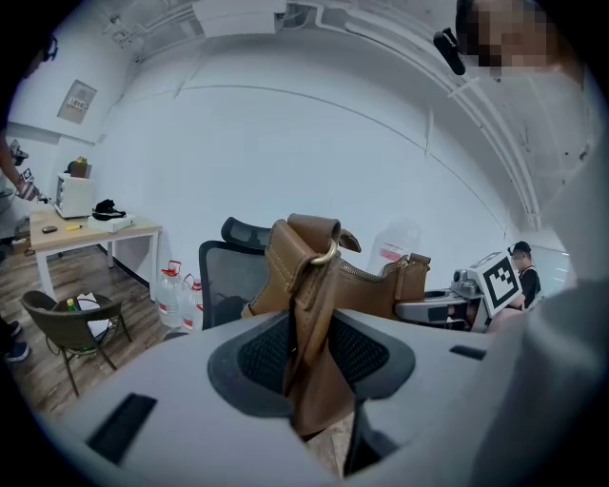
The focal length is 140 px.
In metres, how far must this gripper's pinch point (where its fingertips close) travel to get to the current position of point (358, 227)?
1.018

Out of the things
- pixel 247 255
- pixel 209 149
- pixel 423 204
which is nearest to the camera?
pixel 247 255

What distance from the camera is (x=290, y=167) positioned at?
94.4 centimetres

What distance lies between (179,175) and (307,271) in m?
1.416

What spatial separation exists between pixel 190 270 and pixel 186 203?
0.538 m

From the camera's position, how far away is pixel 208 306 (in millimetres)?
543

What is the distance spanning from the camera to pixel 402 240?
32.98 inches

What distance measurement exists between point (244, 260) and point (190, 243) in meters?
0.612

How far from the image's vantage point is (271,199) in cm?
96.6

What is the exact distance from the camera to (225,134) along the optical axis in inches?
34.22

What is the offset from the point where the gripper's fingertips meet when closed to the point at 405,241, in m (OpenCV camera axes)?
(0.646, -0.055, 0.720)

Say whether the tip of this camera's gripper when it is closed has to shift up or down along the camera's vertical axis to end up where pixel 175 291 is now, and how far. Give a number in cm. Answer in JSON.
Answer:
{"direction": "down", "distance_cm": 31.0}

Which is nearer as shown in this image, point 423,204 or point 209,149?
point 209,149

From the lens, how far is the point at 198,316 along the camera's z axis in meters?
0.642

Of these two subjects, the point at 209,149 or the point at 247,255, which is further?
the point at 209,149

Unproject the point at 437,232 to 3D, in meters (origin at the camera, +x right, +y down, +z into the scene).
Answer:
(1.269, -0.085, 1.100)

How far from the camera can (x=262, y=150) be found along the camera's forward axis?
2.991ft

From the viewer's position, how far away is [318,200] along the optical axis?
3.248ft

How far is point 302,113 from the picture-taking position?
34.84 inches

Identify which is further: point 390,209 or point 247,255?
point 390,209

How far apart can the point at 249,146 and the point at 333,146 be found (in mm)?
616

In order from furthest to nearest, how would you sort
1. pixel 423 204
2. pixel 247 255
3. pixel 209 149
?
pixel 423 204 → pixel 209 149 → pixel 247 255

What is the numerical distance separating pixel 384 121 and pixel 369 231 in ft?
3.222

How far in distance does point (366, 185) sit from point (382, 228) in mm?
355

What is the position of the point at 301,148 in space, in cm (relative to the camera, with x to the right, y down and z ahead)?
(-3.5, -66.8, 92.8)

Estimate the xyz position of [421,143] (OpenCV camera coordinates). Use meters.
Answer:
(1.069, -0.915, 0.959)

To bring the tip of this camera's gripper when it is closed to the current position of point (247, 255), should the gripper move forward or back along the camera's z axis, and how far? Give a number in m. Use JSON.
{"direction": "forward", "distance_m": 0.661}
